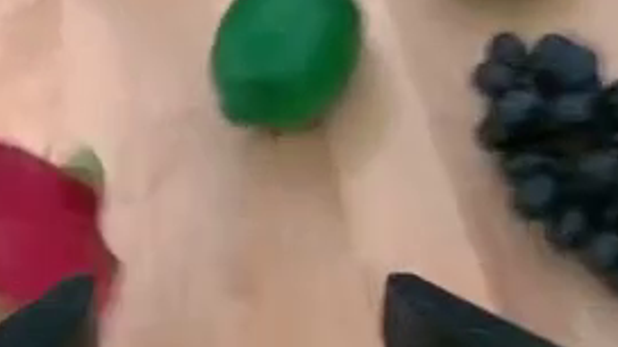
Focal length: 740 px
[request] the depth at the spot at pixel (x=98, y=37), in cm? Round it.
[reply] About 43 cm.
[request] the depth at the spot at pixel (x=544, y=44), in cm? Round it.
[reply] About 32 cm.
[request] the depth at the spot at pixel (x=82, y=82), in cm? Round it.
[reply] About 42 cm.
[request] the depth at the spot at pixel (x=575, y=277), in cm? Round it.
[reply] About 31 cm.
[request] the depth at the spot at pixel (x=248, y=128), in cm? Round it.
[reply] About 38 cm.
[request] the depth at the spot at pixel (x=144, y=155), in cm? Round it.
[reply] About 38 cm.
